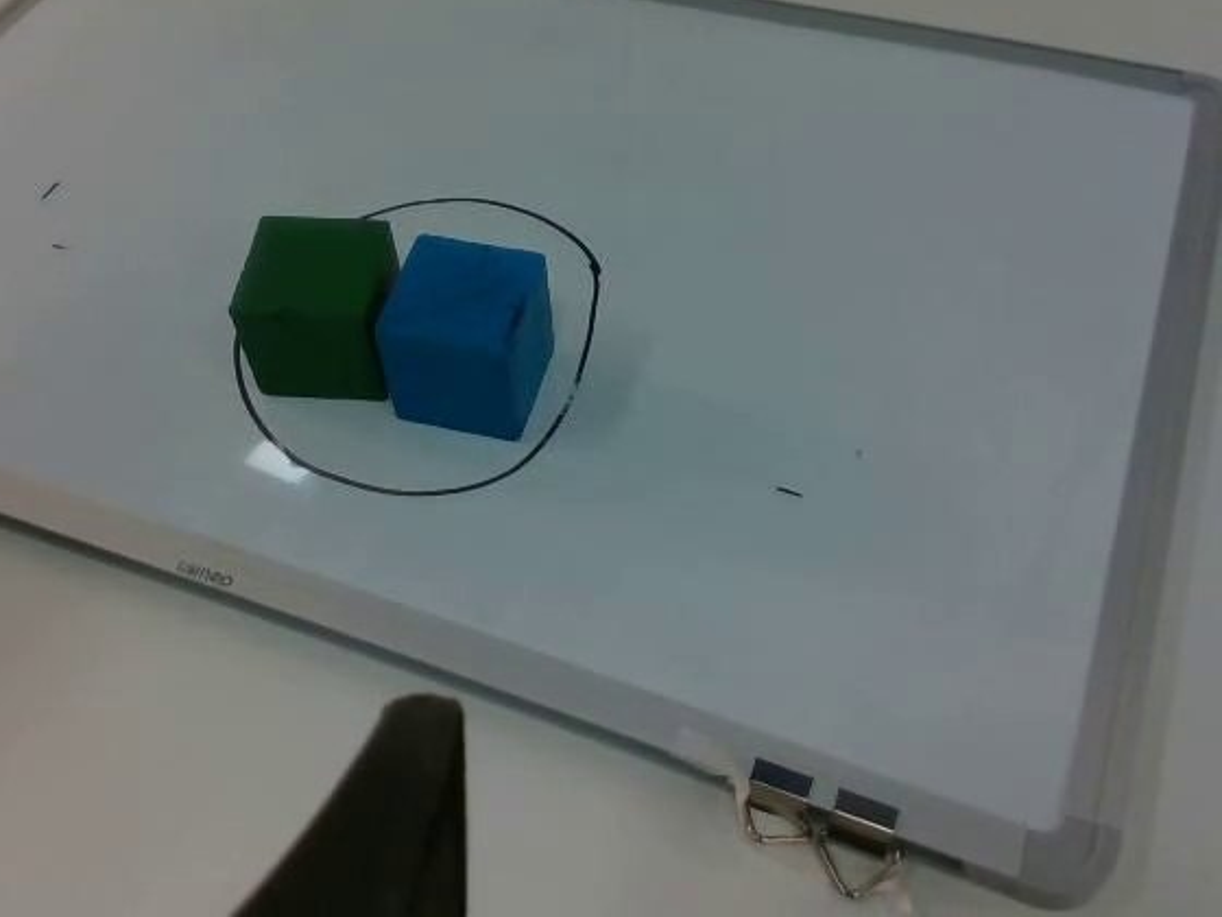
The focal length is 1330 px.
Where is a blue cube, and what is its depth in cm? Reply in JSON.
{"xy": [468, 332], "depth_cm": 45.4}
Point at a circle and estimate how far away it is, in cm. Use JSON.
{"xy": [396, 485], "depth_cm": 48.3}
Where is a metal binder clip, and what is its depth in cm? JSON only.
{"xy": [821, 835], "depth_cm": 39.3}
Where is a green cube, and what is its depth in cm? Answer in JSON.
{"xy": [317, 302], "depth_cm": 47.2}
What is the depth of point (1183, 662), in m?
0.42
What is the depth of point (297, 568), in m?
0.46
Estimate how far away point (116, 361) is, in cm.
53.4
